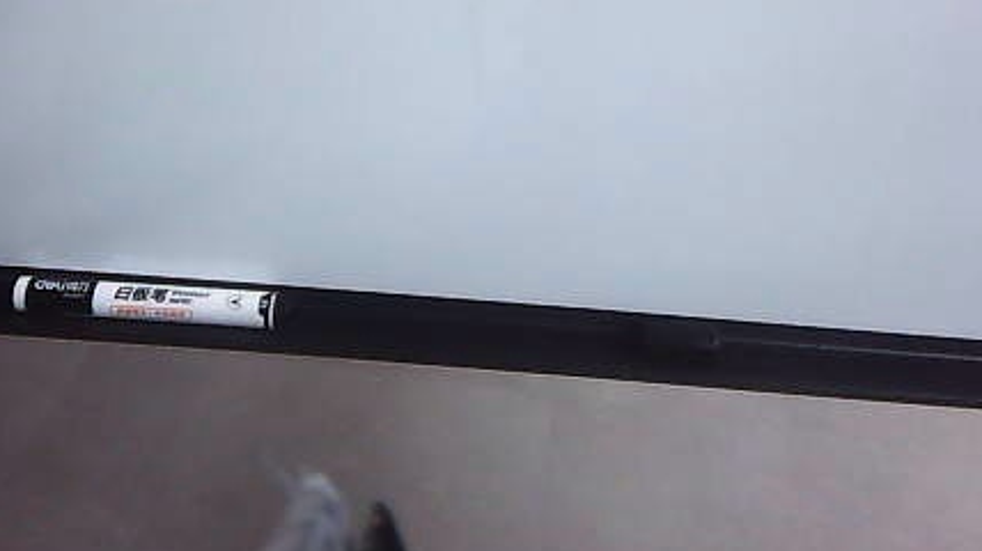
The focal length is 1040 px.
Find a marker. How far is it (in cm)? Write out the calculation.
Position in the image: (42, 295)
Endpoints: (12, 292), (270, 309)
Apparent size = sqrt((270 - 12)^2 + (309 - 292)^2) = 259 px
Actual size ≈ 11.3 cm
Depth = focal length * actual size / apparent size = 1040 * 11.3 / 259 = 45.4 cm
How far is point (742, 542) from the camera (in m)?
1.22
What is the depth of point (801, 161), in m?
0.41
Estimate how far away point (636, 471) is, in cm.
130.1
